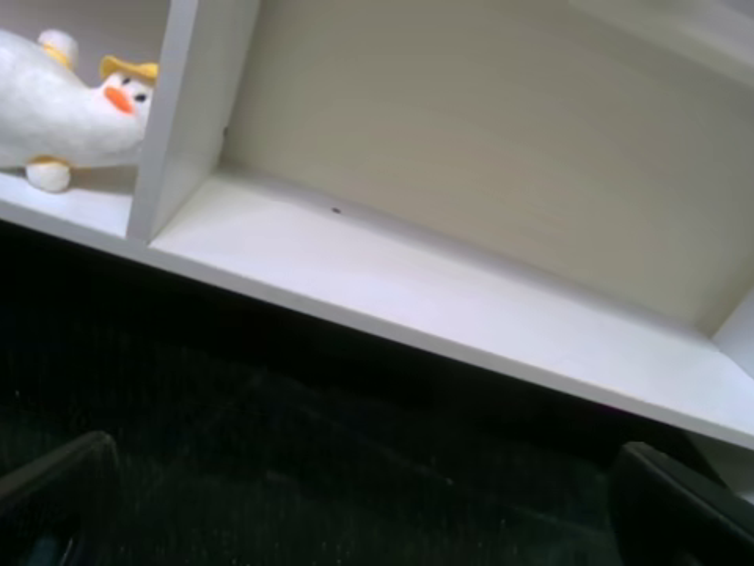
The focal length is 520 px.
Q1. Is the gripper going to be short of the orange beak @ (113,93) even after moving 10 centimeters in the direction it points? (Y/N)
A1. Y.

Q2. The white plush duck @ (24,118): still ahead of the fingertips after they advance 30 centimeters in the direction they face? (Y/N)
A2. N.

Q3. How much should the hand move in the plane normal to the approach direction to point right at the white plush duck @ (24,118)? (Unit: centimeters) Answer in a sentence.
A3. Go 19.9 centimeters to the left and 2.1 centimeters up.

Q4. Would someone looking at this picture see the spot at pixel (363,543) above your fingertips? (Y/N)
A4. N.

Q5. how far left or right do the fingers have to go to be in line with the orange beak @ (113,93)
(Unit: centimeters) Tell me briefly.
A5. 15.5 centimeters to the left, approximately.

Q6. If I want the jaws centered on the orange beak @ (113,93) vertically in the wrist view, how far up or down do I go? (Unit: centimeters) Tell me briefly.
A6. Target offset 3.1 centimeters up.

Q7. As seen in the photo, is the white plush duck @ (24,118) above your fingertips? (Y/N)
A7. Y.

